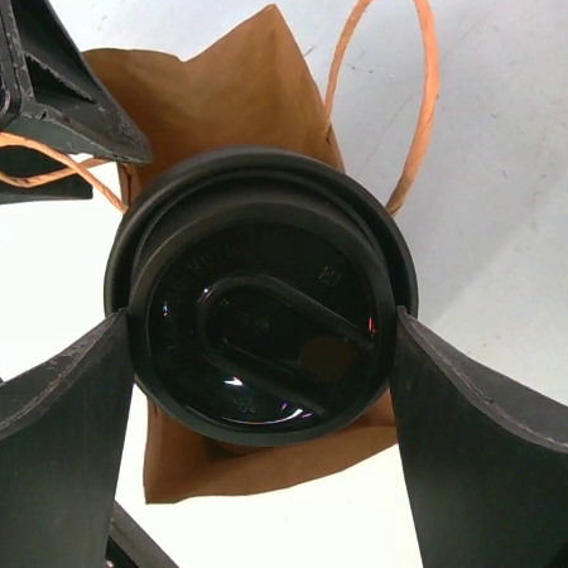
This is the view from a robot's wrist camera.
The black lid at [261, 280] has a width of 7.7cm.
